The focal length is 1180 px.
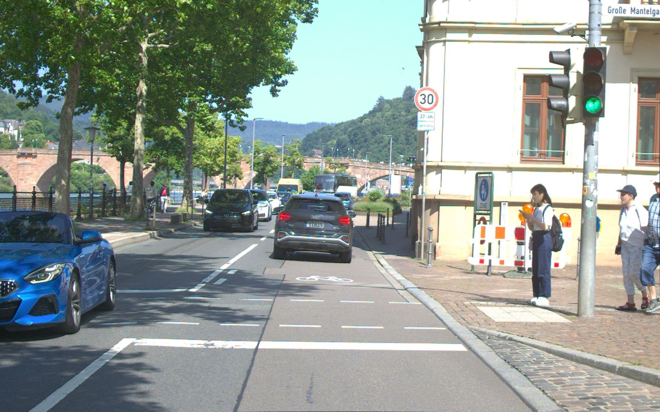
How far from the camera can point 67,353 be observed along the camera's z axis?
35.9 feet

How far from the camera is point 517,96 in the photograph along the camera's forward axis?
28185 millimetres

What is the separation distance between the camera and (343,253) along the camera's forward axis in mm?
25954

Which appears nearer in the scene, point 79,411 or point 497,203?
point 79,411

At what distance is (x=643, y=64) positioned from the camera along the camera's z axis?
2776 centimetres

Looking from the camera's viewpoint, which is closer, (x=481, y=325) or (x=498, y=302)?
(x=481, y=325)

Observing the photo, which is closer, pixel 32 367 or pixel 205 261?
pixel 32 367

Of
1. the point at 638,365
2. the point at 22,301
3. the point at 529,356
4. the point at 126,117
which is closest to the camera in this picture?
the point at 638,365

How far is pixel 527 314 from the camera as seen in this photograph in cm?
1479

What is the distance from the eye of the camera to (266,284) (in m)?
19.0

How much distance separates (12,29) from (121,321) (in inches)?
845

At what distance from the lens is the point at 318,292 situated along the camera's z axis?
713 inches

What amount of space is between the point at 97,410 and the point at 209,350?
3.16 m

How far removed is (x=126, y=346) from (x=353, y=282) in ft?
30.7

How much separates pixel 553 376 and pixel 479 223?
18581 mm

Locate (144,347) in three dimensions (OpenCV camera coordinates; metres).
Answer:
(-1.75, 1.38, 11.24)

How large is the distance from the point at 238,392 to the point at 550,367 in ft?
9.69

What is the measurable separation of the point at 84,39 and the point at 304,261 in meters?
9.99

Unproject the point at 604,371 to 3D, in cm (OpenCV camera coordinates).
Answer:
(233, 142, 992)

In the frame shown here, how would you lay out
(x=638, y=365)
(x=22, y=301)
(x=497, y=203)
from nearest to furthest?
(x=638, y=365)
(x=22, y=301)
(x=497, y=203)

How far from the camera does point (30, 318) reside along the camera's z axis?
11775 millimetres

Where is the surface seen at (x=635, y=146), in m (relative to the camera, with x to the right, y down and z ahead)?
(7.27, -1.30, 27.81)

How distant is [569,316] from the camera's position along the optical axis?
1472 cm
